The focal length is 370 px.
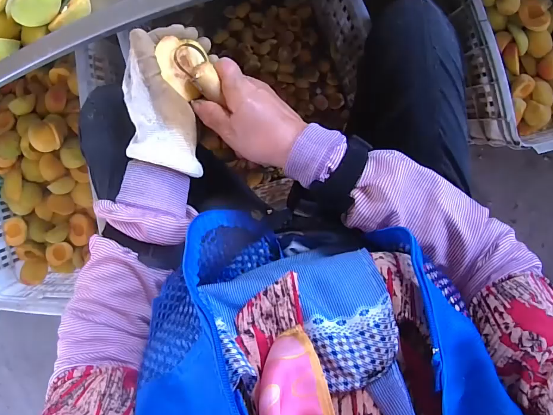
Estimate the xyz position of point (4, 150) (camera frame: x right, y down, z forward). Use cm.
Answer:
(-53.2, -11.3, 57.3)

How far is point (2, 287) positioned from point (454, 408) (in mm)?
831

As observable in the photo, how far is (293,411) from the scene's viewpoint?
169 mm

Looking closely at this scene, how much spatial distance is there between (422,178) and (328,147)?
0.081 meters

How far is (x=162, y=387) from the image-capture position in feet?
0.631

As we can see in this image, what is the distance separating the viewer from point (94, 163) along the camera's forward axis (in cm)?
33.6

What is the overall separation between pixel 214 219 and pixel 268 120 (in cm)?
10.1

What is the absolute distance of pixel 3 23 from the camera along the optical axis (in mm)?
320

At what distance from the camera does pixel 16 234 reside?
658 millimetres

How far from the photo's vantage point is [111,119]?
0.313m

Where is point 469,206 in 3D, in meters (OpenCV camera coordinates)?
(0.165, 0.000, 0.279)

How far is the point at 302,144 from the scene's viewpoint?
28.2 centimetres

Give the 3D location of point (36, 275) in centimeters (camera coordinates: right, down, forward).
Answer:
(-52.0, 15.6, 67.0)

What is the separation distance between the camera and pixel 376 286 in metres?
0.214

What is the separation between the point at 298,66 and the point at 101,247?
0.571 meters

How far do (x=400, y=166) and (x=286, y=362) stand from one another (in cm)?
18.0

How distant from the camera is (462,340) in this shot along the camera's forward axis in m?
0.188
